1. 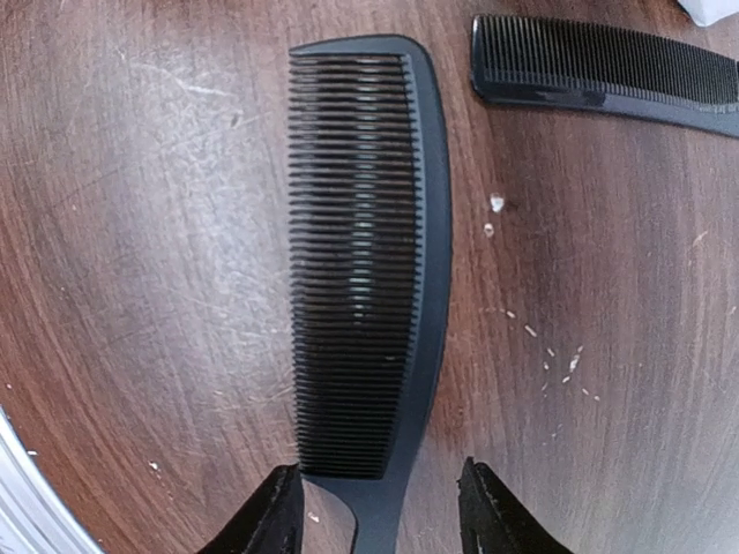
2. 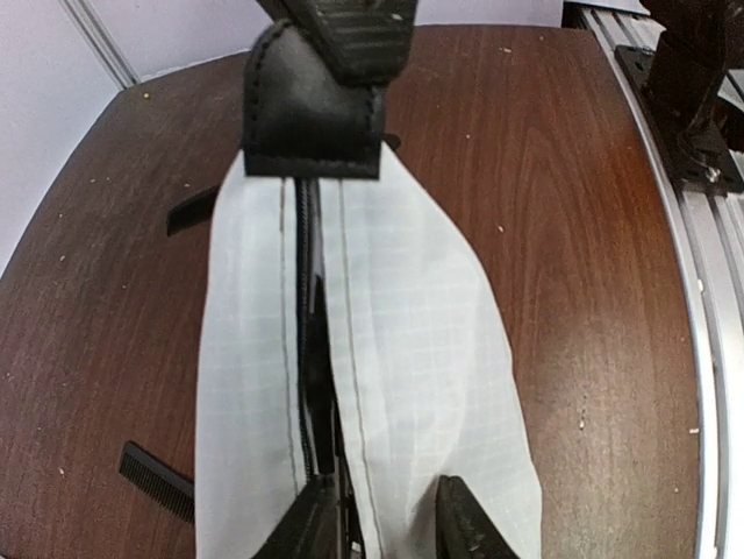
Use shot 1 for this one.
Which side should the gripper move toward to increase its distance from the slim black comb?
Left
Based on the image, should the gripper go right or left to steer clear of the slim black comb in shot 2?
Right
